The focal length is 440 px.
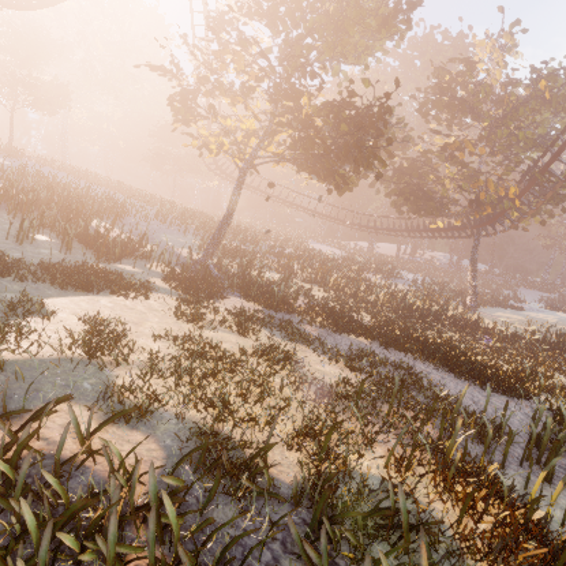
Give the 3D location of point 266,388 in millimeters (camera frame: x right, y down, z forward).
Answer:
(-340, 2094, 8683)

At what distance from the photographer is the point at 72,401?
22.4ft

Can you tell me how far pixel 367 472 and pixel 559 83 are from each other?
113 ft

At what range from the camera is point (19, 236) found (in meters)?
15.5

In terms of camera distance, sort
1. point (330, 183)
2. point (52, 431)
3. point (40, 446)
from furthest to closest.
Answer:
point (330, 183), point (52, 431), point (40, 446)

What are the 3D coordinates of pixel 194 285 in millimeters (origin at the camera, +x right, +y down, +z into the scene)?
(-3177, 103, 15423)

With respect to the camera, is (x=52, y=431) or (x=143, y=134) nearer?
(x=52, y=431)

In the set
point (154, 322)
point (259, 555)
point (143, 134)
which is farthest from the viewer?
point (143, 134)

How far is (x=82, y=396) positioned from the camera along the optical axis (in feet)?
23.2

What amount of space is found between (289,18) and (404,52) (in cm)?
6892

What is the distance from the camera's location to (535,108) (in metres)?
30.8

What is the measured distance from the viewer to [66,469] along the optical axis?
5254 millimetres

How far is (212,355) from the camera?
10278 millimetres

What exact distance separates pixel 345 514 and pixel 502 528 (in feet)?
8.89

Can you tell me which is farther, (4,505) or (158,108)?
(158,108)

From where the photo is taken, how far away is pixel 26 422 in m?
5.60

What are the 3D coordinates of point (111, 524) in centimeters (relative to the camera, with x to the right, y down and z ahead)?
(-150, 211, 376)

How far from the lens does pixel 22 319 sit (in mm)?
8660

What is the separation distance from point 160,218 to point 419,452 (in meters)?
26.6

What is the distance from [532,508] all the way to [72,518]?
6.25 metres

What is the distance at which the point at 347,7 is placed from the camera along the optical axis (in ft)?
58.5

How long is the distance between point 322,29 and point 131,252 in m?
12.3

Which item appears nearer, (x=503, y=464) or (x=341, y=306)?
(x=503, y=464)
